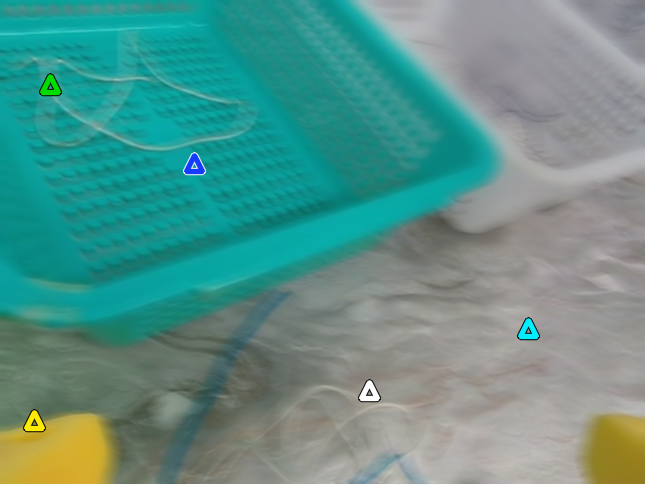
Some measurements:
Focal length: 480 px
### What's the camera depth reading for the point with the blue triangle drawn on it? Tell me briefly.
Maybe 34.7 centimeters.

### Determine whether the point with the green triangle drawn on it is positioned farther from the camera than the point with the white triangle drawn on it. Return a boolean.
true

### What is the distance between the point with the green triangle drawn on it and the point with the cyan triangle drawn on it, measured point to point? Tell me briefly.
Straight line: 37.8 centimeters.

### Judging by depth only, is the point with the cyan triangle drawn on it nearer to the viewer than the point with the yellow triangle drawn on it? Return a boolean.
false

